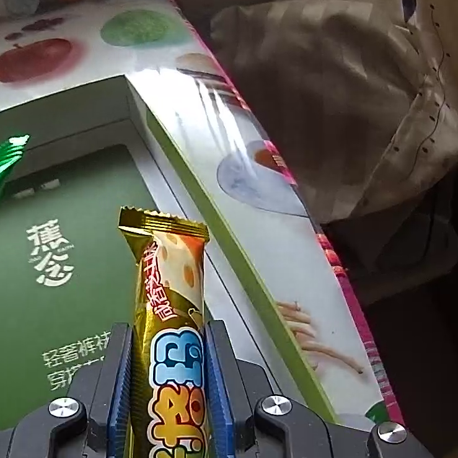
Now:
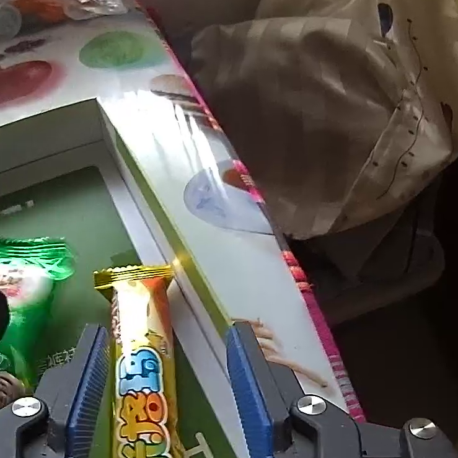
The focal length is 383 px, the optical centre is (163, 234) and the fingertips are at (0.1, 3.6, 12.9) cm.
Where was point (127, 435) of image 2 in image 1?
[163, 438]
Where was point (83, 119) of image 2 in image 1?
[109, 96]
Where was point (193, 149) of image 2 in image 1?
[219, 129]
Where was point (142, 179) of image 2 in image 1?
[177, 157]
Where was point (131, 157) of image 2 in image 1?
[164, 134]
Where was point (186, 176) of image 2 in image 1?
[215, 156]
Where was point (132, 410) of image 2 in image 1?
[172, 407]
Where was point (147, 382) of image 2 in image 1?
[191, 373]
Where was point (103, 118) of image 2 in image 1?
[132, 95]
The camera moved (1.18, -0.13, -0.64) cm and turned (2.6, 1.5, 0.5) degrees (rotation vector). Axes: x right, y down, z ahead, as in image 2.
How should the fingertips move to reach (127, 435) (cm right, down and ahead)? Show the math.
Match in image 1: (163, 438)
Lens distortion: too large to triangulate
Depth ≈ 11.1 cm
Right of the camera ≈ -1.2 cm
Down from the camera ≈ 6.5 cm
From the fingertips = (right, down, depth) - fingertips = (-1.2, 6.5, 11.1) - (0.1, 3.6, 12.9) = (-1.3, 2.9, -1.8) cm
Between the fingers? no
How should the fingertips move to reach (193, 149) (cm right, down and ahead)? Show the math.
Match in image 1: (219, 129)
Lens distortion: too large to triangulate
Depth ≈ 24.8 cm
Right of the camera = (x - centre x) · depth / focal length = (193 - 163) · 24.8 / 383 = 1.9 cm
Down from the camera = (y - centre y) · depth / focal length = (149 - 234) · 24.8 / 383 = -5.5 cm
From the fingertips = (right, down, depth) - fingertips = (1.9, -5.5, 24.8) - (0.1, 3.6, 12.9) = (1.8, -9.1, 11.9) cm
Between the fingers? no
